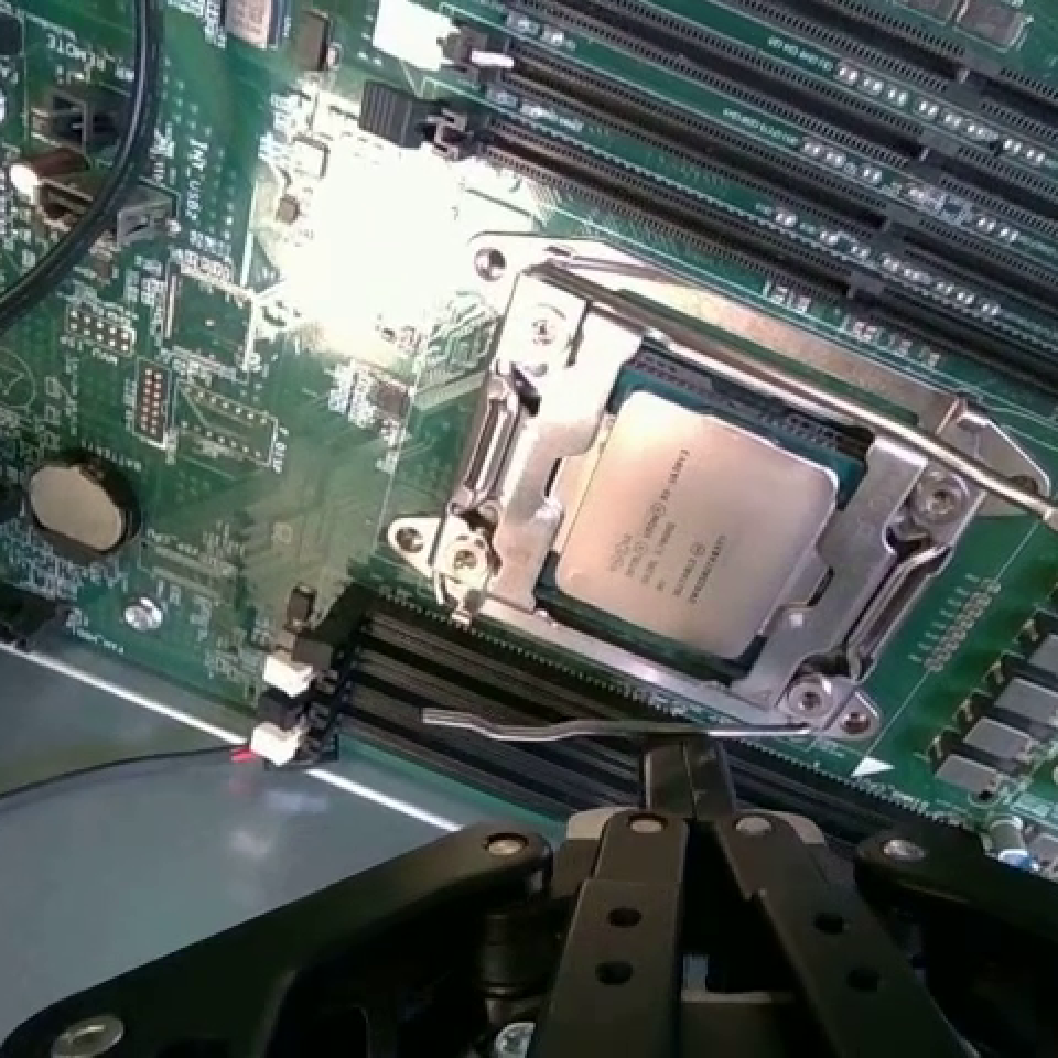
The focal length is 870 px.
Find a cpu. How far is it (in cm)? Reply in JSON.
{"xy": [695, 536], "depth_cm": 14.7}
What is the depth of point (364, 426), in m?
0.157
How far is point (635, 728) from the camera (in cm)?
17.7
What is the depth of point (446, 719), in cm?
18.1
